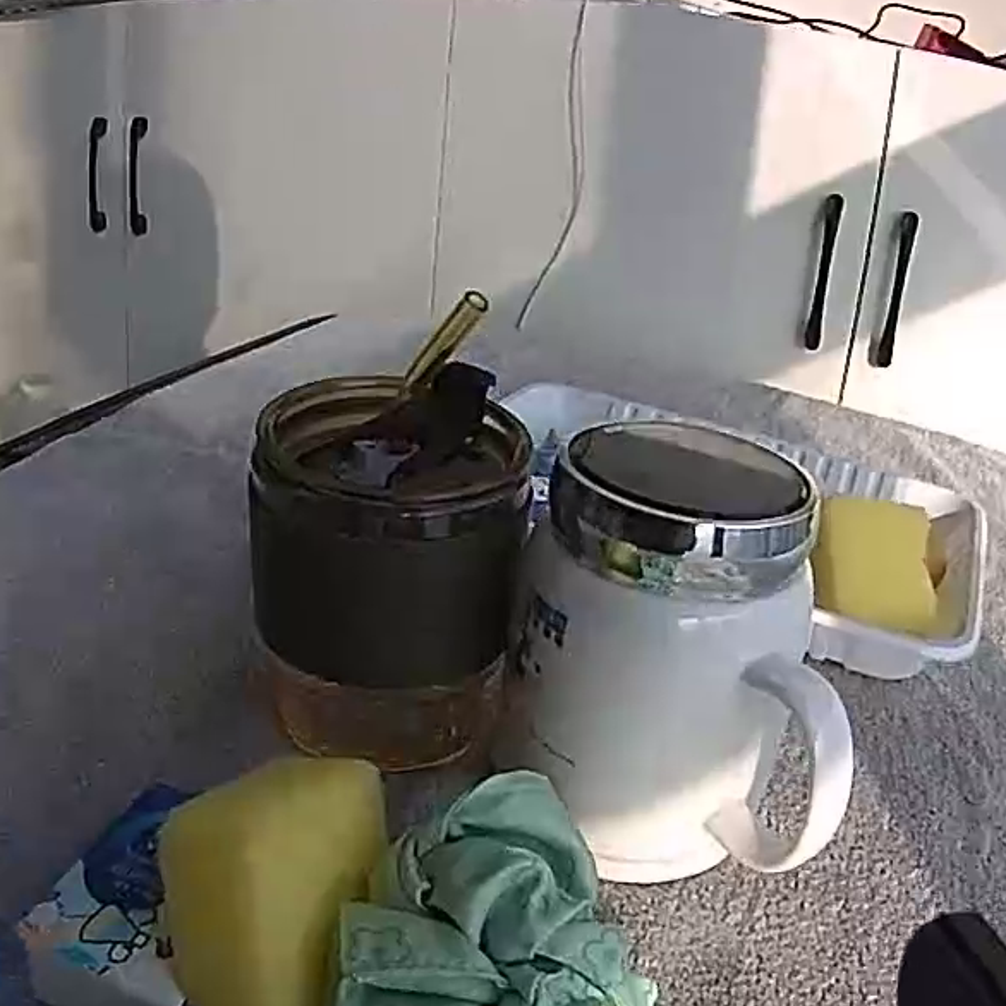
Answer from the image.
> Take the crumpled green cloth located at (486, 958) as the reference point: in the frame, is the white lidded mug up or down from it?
up
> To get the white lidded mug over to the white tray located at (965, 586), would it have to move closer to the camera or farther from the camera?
farther
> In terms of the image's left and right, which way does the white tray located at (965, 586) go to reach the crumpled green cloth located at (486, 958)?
left
